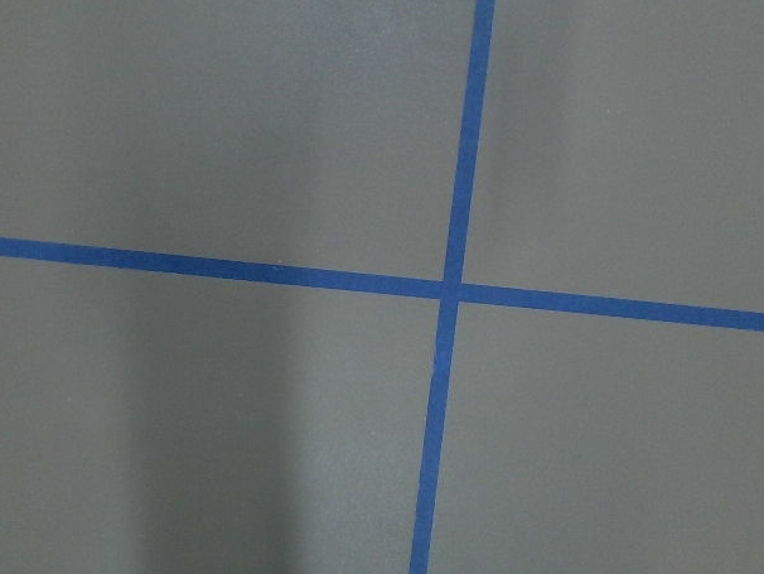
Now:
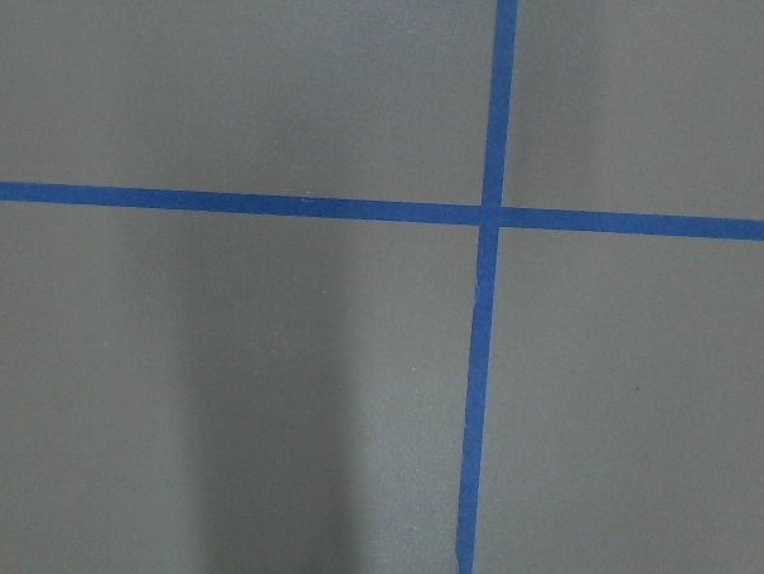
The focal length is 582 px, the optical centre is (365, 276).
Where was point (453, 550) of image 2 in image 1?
out of view
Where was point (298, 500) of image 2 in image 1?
[254, 557]
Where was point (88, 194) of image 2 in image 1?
[57, 251]
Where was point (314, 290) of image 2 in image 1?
[280, 354]
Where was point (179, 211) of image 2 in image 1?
[149, 272]
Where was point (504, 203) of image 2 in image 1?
[464, 280]
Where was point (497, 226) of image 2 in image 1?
[456, 300]
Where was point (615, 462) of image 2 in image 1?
[558, 525]
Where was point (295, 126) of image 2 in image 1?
[269, 197]
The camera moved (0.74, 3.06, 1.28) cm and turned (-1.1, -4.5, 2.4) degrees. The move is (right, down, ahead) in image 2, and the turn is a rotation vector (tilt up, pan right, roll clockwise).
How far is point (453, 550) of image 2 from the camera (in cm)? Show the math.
Same point in image 1: out of view, so can't triangulate
Estimated depth ~ 31.9 cm
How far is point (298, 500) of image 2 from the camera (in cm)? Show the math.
Same point in image 1: (254, 557)
Lens distortion: small
Without the rotation = (254, 557) rotated by (1.1, 4.5, -2.4) degrees = (313, 544)
Disparity in y = 544 - 500 = 44 px
Pixels from centre = 544 - 276 = 268 px
Depth = (focal length * move down - pixels from centre * move ahead) / disparity = (582 * 3.06 - 268 * 1.28) / 44 = (1780.92 - 343.04) / 44 = 1437.88 / 44 = 32.7 cm
